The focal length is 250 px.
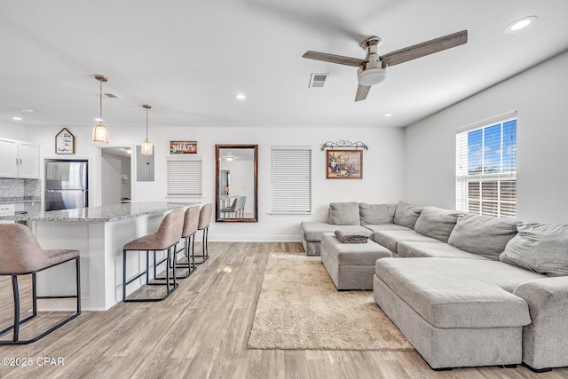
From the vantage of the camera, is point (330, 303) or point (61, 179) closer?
point (330, 303)

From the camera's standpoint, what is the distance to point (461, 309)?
5.18ft

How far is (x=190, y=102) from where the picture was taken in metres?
3.82

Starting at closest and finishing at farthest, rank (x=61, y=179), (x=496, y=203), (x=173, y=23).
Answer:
(x=173, y=23) < (x=496, y=203) < (x=61, y=179)

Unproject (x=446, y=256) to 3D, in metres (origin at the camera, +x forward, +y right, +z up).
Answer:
(2.65, 1.76, -0.73)

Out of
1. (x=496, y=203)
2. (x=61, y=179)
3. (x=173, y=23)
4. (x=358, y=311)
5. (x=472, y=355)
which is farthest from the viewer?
(x=61, y=179)

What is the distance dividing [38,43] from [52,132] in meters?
4.17

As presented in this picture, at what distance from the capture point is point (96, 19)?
6.21 feet

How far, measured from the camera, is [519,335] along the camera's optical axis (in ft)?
5.31

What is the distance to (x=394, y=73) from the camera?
111 inches

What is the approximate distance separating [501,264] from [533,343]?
2.98ft

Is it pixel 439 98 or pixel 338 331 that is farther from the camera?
pixel 439 98

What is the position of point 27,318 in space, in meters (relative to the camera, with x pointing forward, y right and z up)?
(2.24, -2.35, -1.18)

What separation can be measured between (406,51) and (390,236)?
2.54 m

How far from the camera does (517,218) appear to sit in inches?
113

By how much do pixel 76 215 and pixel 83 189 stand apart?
3.74 m

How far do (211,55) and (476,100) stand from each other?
142 inches

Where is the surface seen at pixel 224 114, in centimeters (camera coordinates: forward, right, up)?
(448, -108, 136)

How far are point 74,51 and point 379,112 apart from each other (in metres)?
4.20

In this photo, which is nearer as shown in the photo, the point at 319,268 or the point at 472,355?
the point at 472,355

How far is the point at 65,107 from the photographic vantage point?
4094 mm

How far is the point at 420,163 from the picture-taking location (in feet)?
16.1

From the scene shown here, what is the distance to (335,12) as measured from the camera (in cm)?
184
